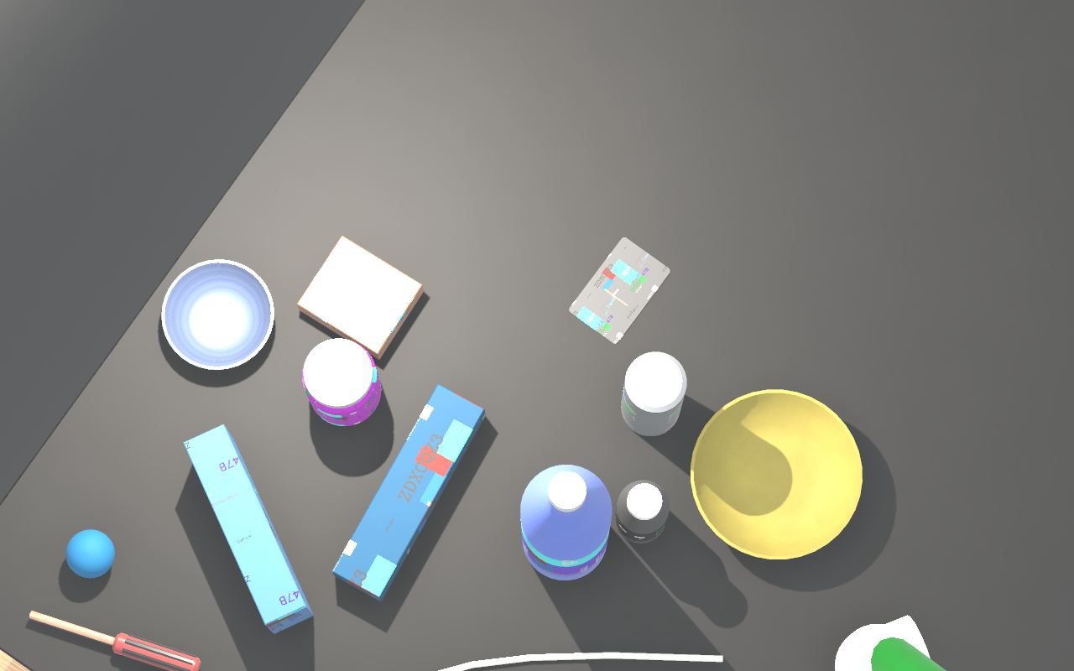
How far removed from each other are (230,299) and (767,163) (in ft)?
1.656

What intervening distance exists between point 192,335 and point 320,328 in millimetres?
115

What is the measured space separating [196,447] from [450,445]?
22.4 centimetres

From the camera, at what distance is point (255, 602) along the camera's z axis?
2433 mm

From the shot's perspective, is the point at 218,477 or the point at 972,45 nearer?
the point at 218,477

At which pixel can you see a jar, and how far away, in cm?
(341, 382), 245.8 cm

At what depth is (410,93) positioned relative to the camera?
2.609 metres

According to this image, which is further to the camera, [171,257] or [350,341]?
[171,257]

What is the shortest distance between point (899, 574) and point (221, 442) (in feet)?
2.006

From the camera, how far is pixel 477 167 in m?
2.595

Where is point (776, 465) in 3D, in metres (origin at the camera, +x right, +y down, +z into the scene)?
(0.214, 0.117, 2.536)

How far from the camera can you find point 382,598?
2.511 meters

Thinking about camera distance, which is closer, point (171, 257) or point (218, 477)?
point (218, 477)

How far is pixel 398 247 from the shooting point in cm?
258.1

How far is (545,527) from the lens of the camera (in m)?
2.313

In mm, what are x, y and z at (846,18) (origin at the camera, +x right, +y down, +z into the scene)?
(286, -293, 2622)

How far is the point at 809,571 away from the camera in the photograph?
2522 millimetres

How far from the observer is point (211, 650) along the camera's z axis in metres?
2.510

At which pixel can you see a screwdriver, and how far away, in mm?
(132,647), 2491 mm
